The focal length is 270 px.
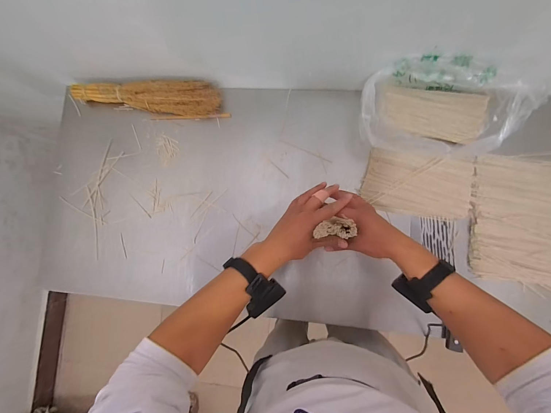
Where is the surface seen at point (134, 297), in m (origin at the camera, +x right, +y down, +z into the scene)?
(-0.372, 0.241, 0.711)

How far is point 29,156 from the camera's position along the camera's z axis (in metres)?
1.368

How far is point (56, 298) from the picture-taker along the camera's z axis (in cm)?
152.3

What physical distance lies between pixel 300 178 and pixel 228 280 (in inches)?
15.06

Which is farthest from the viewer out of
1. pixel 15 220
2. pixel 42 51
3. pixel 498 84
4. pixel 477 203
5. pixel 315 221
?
pixel 15 220

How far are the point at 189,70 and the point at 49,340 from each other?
1.713 metres

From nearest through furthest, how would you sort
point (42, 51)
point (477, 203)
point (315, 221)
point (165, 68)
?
point (315, 221), point (477, 203), point (165, 68), point (42, 51)

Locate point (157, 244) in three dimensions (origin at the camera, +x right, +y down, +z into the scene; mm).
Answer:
(-321, 103, 733)

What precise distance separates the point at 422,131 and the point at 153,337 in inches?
27.16

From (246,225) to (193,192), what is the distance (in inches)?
6.73

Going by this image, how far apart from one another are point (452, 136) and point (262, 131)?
0.473 m

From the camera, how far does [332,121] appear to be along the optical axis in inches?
31.03

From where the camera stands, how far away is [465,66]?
21.76 inches

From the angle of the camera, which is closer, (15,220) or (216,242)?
(216,242)

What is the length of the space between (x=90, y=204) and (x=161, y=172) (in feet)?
0.730

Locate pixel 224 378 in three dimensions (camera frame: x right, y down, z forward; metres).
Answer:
(-0.285, 0.962, 1.506)

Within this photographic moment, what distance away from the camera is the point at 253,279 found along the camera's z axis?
1.350ft

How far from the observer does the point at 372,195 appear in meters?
0.671

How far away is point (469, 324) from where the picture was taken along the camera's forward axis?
1.191 ft

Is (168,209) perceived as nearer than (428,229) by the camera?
No

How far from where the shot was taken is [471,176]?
2.131ft

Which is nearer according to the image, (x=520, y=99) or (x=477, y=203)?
(x=520, y=99)

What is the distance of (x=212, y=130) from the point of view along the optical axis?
738 millimetres
